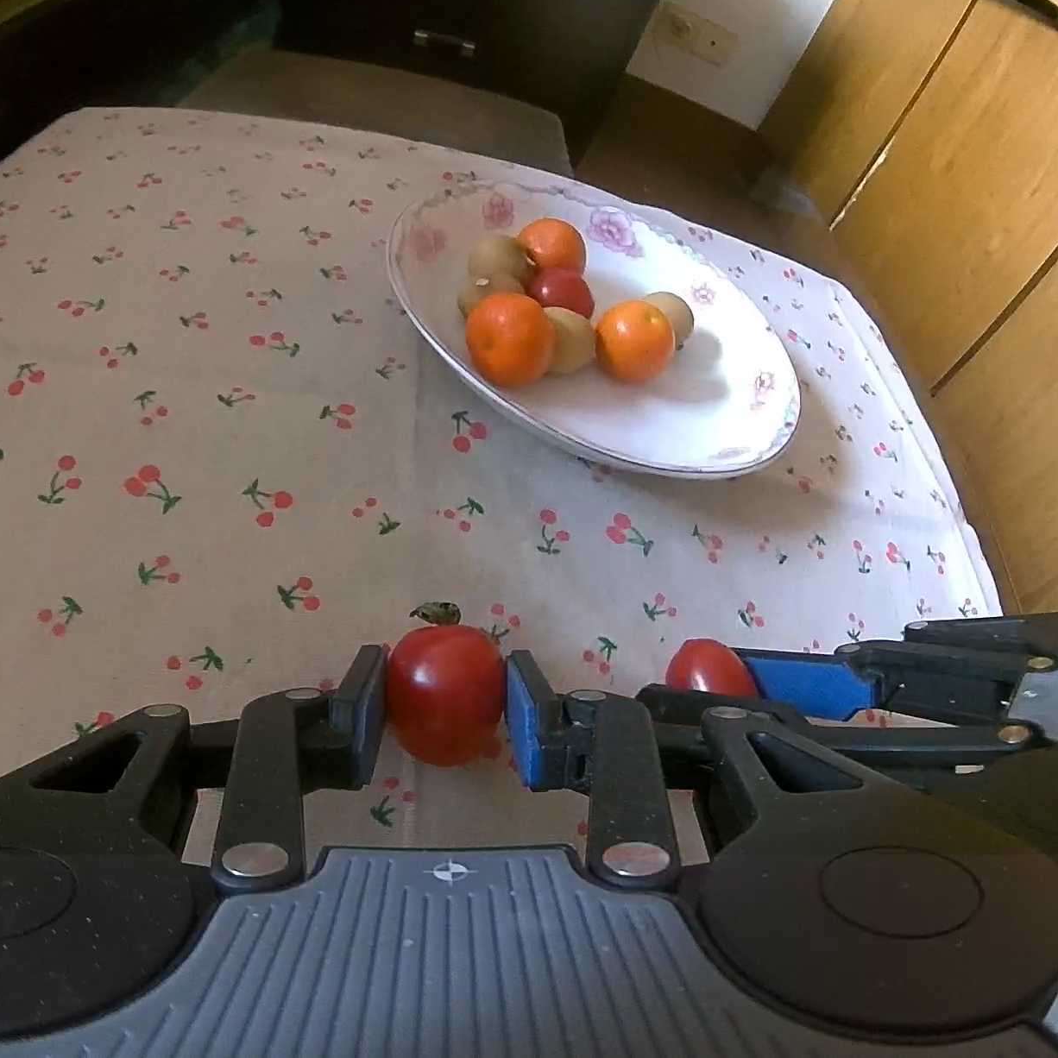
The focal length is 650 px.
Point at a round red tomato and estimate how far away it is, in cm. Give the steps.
Position in the image: (554, 284)
Endpoints: (530, 280), (593, 298)
Span in pixels = √((593 - 530)² + (298 - 280)²) = 66 px
Actual span ≈ 2.7 cm
Depth = focal length · actual span / span in pixels = 650 · 2.7 / 66 = 26.6 cm
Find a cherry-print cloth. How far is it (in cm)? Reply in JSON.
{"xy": [132, 437], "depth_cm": 19.1}
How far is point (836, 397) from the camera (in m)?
0.321
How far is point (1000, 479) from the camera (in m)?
0.579
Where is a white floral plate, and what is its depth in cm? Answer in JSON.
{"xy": [721, 412], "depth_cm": 26.2}
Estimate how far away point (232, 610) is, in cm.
17.2
